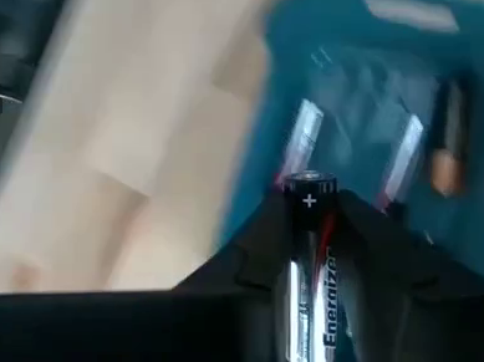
the copper-tipped battery near (449, 132) longest visible dimension:
5 centimeters.
